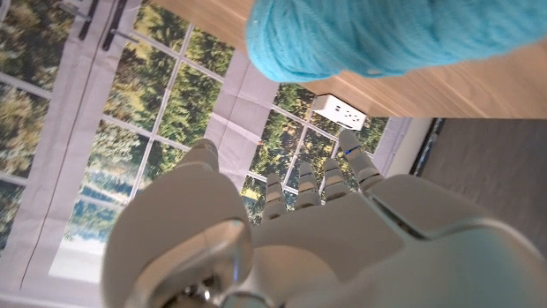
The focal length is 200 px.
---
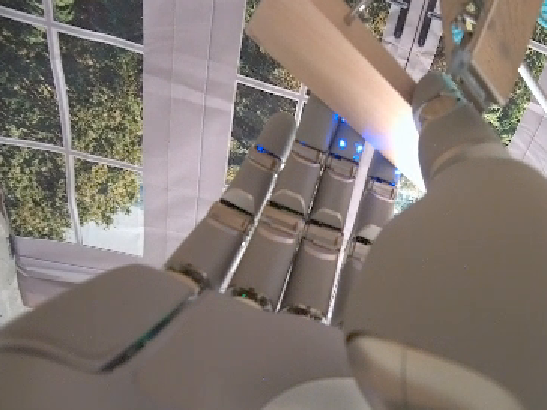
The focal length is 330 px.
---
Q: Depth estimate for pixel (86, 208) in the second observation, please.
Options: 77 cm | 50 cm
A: 77 cm
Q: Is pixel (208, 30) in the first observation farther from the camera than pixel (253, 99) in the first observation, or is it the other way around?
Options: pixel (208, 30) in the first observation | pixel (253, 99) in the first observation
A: pixel (253, 99) in the first observation
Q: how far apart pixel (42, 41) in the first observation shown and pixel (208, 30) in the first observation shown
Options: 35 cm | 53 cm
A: 35 cm
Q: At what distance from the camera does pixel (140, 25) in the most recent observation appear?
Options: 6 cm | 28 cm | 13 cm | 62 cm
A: 62 cm
